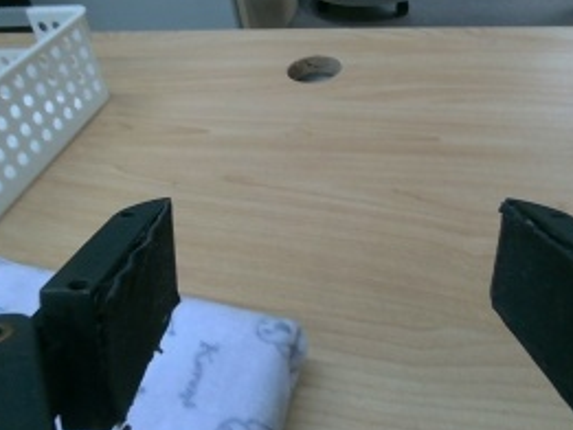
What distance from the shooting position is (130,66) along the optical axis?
0.485 metres

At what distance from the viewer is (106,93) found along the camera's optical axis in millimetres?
427

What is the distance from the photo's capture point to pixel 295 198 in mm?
307

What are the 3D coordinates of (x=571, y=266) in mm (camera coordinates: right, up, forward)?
(45, -8, 74)

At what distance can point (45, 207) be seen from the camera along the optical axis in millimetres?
338

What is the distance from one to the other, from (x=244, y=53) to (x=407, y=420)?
0.375 metres

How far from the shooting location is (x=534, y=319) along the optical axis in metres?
0.085

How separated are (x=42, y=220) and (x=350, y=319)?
0.222m

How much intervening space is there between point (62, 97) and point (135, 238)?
346 millimetres

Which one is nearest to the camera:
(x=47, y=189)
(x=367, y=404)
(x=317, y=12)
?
(x=367, y=404)

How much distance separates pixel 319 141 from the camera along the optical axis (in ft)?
1.143

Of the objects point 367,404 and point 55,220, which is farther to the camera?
point 55,220

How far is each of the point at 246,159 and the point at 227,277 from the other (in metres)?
0.107

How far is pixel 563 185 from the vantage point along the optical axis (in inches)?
11.12

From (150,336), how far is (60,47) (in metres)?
0.350

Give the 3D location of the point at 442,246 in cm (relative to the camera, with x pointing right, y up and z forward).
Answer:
(8.6, -1.7, 26.3)

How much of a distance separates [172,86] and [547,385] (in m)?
0.376

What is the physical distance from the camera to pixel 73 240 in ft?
1.013

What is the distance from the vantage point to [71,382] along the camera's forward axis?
0.225 feet

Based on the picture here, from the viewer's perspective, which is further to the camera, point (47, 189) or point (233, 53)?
point (233, 53)

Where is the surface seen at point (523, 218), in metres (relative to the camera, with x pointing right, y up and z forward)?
(0.044, -0.001, 0.087)

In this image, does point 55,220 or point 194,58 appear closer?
point 55,220

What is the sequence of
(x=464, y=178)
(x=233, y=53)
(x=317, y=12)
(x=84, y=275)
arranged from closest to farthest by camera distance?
1. (x=84, y=275)
2. (x=464, y=178)
3. (x=233, y=53)
4. (x=317, y=12)
